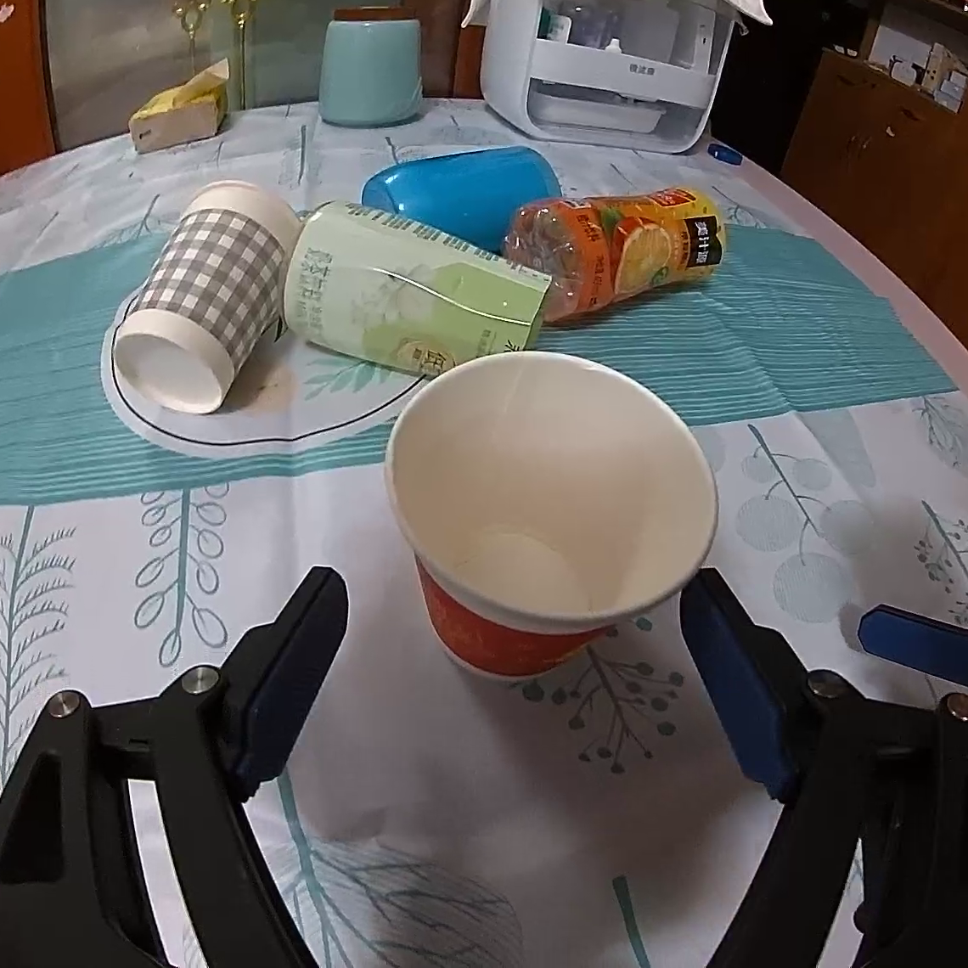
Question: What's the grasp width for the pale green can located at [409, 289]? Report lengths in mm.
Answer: Approximately 60 millimeters.

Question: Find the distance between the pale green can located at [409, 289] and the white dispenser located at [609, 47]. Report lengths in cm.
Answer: ~43.6 centimeters

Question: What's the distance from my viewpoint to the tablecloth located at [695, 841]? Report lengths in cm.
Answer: Estimated at 11.6 centimeters.

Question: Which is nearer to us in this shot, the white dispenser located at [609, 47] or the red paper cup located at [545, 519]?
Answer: The closer one is the red paper cup.

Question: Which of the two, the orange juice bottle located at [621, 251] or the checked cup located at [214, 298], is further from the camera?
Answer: I'd go with the orange juice bottle.

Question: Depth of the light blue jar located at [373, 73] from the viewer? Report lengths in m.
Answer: Looks like 0.422 meters.

